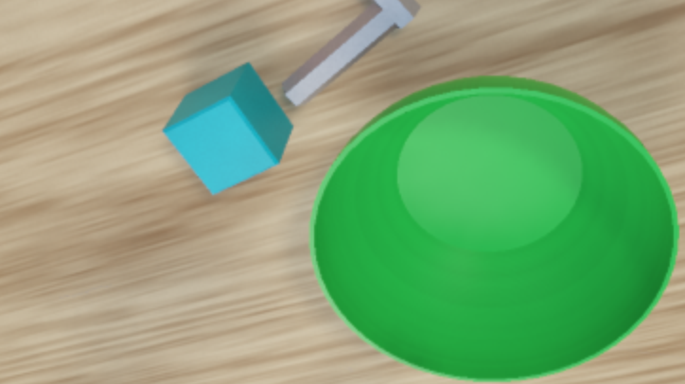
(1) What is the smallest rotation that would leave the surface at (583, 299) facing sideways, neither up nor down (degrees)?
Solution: 26
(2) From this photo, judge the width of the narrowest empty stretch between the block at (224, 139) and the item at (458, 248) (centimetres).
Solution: 1.6
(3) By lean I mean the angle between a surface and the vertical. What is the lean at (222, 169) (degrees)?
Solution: 90
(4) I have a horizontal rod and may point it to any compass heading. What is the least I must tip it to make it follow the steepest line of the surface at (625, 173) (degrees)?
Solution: 59
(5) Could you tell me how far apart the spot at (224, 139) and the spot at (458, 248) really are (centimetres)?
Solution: 7.9
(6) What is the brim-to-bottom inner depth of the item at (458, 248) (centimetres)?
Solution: 3.6
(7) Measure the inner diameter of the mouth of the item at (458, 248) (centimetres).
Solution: 8.9
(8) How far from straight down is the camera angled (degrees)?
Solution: 34
